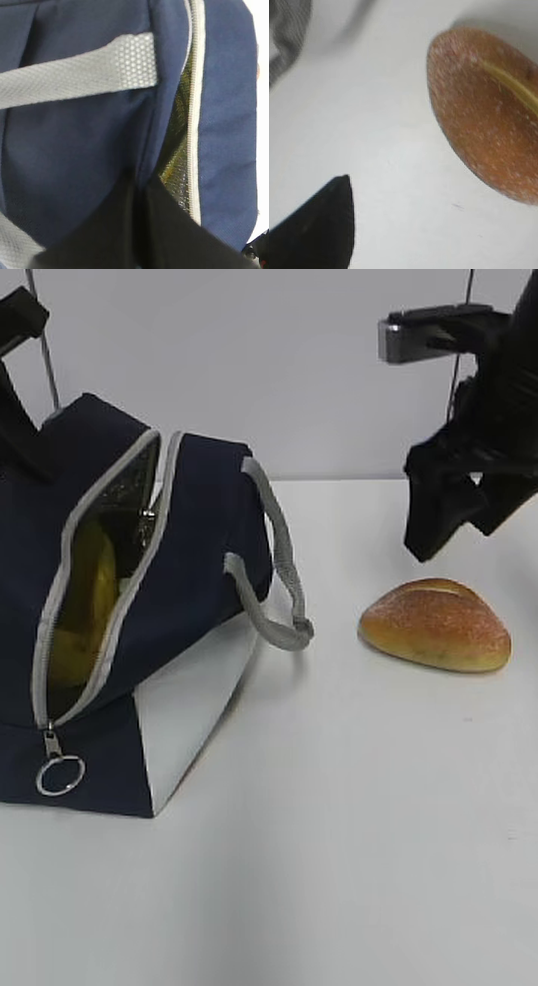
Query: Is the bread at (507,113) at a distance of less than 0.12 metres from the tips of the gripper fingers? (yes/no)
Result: Yes
